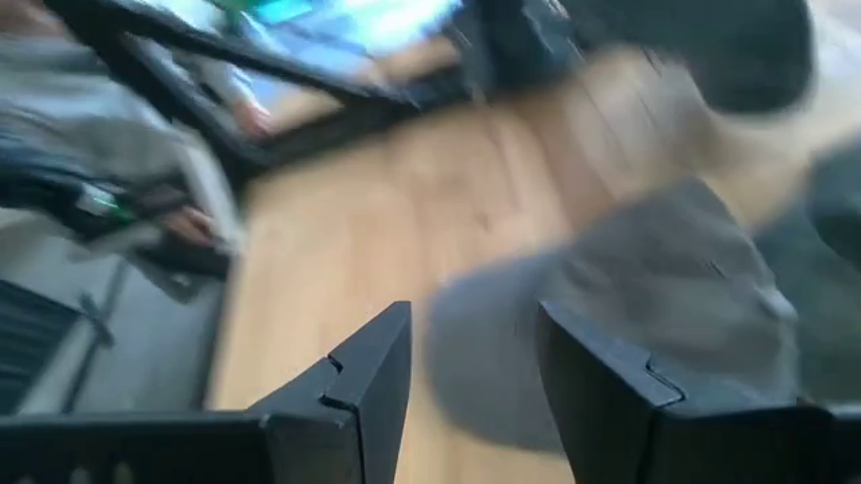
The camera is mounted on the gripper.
Operator: Do you know how far the fingertips are from the grey cloth at 662,274? Answer in a sentence.
Robot: The distance separating the grey cloth at 662,274 from the fingertips is 19.2 centimeters.
